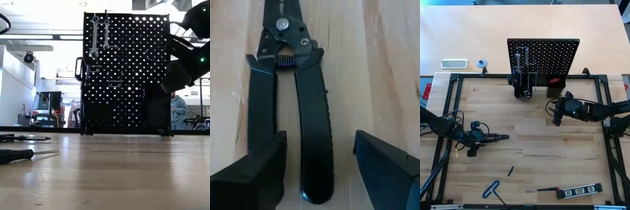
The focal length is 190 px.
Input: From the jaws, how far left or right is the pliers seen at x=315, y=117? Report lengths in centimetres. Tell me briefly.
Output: Probably 0.5 cm left.
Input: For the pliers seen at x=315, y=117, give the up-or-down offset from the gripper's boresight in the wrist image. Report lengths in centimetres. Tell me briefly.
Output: A correction of 1.1 cm up.
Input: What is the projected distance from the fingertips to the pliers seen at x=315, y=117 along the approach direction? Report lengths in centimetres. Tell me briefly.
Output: 0.8 cm from the fingertips.
